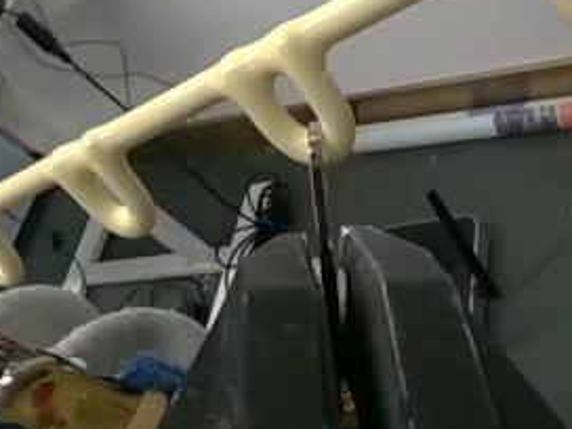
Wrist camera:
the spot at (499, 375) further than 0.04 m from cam Yes.
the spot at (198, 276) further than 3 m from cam No.
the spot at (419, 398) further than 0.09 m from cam No.
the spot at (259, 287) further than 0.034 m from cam Yes.
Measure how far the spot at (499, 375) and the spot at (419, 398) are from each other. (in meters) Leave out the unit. 0.009
